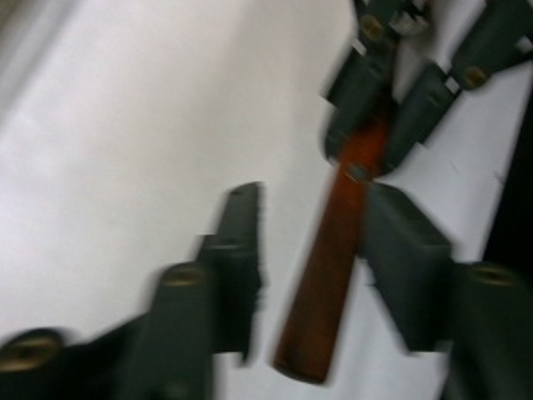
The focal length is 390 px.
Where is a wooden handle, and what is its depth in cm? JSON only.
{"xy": [311, 324], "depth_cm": 10.6}
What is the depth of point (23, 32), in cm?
20.2
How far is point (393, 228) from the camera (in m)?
0.080
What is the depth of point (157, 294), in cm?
6.4
